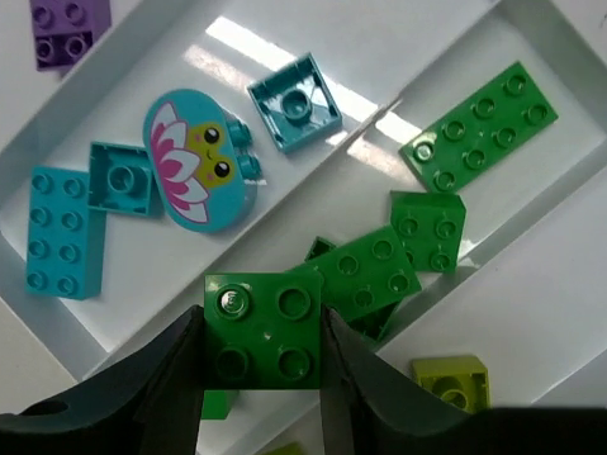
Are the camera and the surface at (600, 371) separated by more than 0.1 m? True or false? true
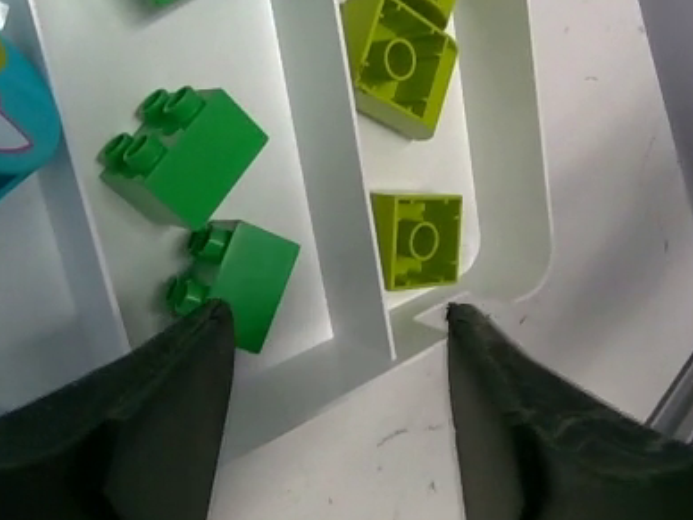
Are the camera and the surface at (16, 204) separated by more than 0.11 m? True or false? true
